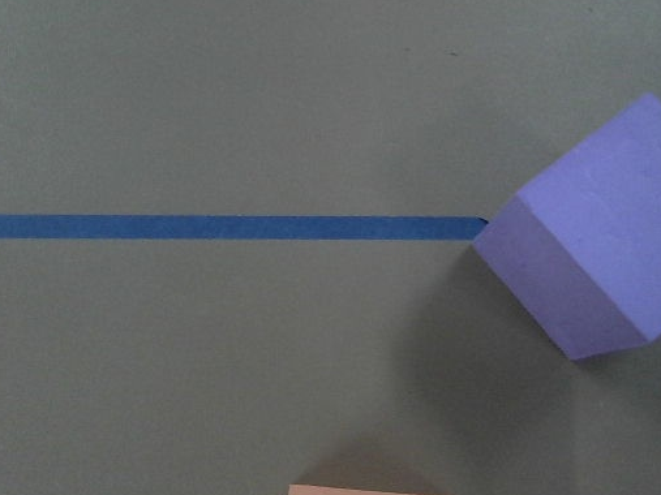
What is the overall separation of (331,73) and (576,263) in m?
0.138

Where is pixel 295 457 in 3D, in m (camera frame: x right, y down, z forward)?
(-0.013, 0.079, 0.225)

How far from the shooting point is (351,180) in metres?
0.253

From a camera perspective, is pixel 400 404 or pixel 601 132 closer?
pixel 601 132

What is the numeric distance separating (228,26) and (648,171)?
182 mm

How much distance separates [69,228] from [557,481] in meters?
0.214

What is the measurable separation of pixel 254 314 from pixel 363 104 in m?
0.101

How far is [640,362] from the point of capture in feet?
0.772

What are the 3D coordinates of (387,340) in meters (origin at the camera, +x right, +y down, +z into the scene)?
(0.022, 0.037, 0.236)

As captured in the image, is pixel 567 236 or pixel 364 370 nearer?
pixel 567 236

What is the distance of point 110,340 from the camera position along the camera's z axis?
9.25 inches

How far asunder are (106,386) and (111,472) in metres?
0.031

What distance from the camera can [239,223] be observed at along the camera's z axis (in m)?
0.247

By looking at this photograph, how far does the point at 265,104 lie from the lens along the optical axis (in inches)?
10.26

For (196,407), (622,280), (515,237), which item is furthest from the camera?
(196,407)

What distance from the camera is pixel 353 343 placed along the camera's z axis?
0.236m

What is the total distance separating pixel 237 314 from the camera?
0.781 feet

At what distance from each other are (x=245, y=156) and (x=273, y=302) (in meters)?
0.063

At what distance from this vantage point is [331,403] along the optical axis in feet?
0.755

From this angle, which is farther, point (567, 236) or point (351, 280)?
point (351, 280)

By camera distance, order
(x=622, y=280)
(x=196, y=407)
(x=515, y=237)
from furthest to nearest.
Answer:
(x=196, y=407) > (x=515, y=237) > (x=622, y=280)

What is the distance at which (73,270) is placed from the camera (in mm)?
241

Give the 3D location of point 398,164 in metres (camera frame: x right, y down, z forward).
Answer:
(0.029, -0.035, 0.255)
